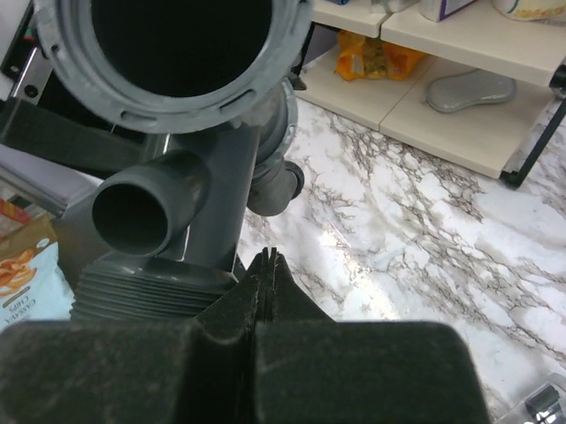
Please tell me the depth of the point at x=316, y=248 as seen from the camera.

It's roughly 62 centimetres from the lens.

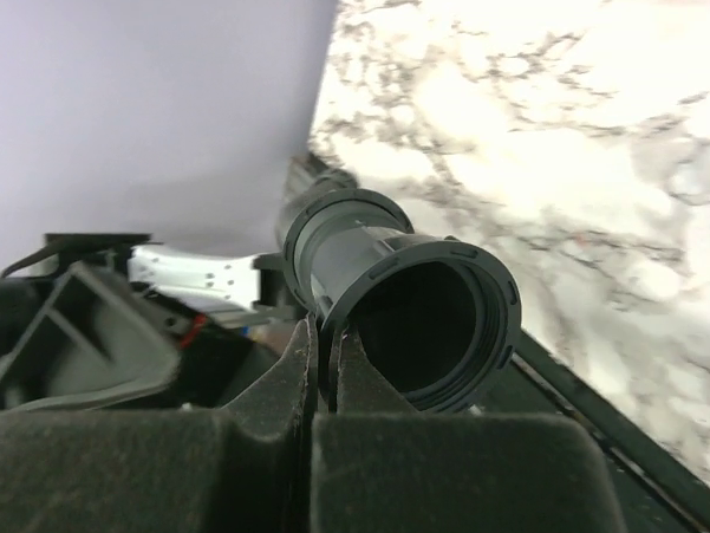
Please tell me the depth of the point at x=676, y=141 as seen from the camera.

It's roughly 30 centimetres from the lens.

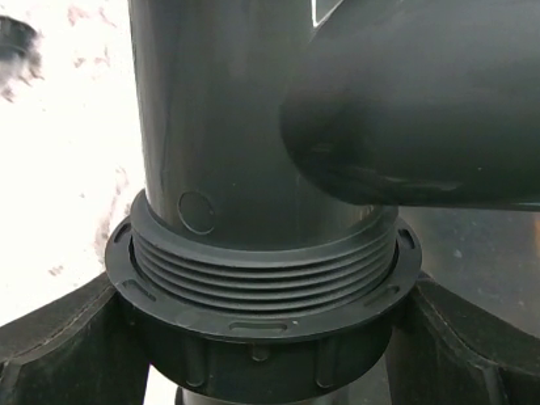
Please tell me the depth of the point at x=88, y=79 as seen from the camera.

It's roughly 50 centimetres from the lens.

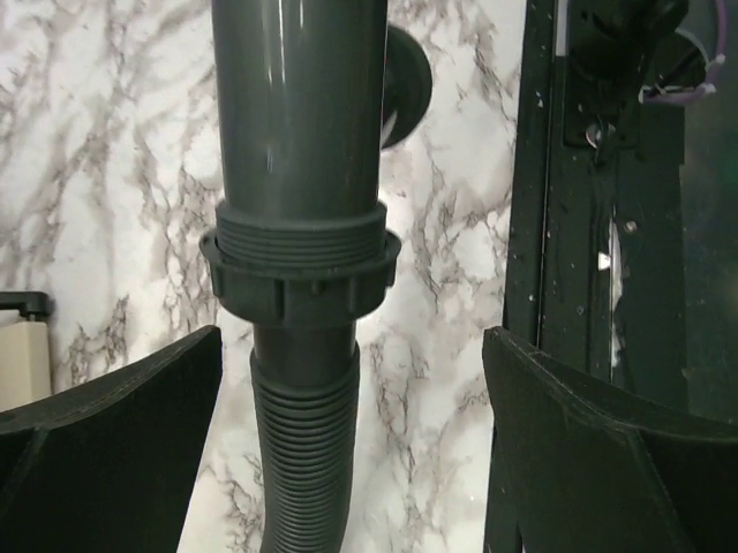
Please tell me the depth of the point at x=572, y=130 as seen from the camera.

It's roughly 46 centimetres from the lens.

